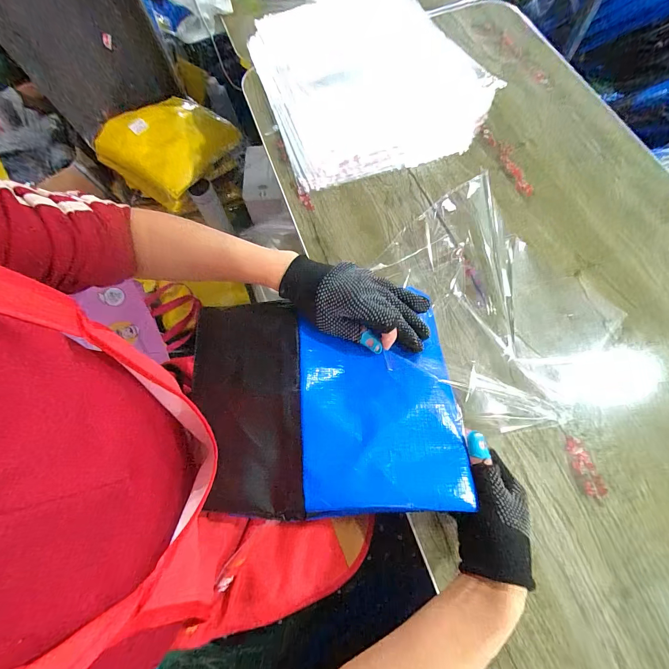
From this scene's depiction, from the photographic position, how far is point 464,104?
657mm

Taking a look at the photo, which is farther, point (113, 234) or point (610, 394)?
point (610, 394)

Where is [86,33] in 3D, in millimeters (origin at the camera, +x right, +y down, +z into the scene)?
(-553, -672, 736)

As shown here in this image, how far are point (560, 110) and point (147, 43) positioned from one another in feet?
3.02

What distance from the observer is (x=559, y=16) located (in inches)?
44.30

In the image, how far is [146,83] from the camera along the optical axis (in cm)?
84.3

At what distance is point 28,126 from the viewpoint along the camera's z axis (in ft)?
3.42

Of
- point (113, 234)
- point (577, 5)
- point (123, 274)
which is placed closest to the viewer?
point (113, 234)

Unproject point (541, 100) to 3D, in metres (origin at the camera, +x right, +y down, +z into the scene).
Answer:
(0.382, -0.431, 0.608)

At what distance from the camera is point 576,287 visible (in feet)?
1.54

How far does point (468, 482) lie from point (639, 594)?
0.24m

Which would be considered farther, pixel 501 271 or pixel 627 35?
pixel 627 35

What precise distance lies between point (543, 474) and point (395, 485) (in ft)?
0.68

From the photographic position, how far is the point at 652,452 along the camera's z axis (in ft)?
1.29

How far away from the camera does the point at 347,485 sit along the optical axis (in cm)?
31.0

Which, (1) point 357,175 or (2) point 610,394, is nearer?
(2) point 610,394

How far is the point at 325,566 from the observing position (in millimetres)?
410

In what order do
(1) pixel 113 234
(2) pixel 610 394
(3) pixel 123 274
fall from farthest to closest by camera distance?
(2) pixel 610 394
(3) pixel 123 274
(1) pixel 113 234

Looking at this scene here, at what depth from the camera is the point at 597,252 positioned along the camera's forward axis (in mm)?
485

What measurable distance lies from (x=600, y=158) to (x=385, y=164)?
0.37 m

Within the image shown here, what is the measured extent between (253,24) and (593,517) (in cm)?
102.8

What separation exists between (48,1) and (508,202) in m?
1.00

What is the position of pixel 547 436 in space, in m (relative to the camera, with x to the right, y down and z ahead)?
(0.260, 0.124, 0.403)
